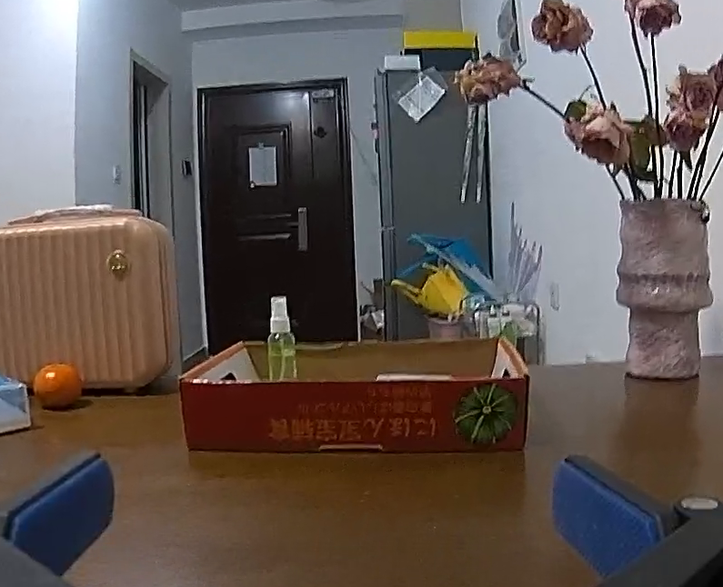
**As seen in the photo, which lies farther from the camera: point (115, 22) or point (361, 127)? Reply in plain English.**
Comparing how far point (115, 22) and point (361, 127) are from the camera, the farther is point (361, 127).

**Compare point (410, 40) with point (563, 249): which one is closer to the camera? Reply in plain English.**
Depth-wise, of point (410, 40) and point (563, 249), the nearer is point (563, 249).

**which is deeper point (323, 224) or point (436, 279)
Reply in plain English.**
Of the two, point (323, 224) and point (436, 279), the farther is point (323, 224).

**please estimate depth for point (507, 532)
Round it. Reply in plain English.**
The range from the camera to point (507, 532) is 44 cm.

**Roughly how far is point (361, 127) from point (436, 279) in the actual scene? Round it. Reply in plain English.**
The distance from point (361, 127) to point (436, 279) is 243 cm.

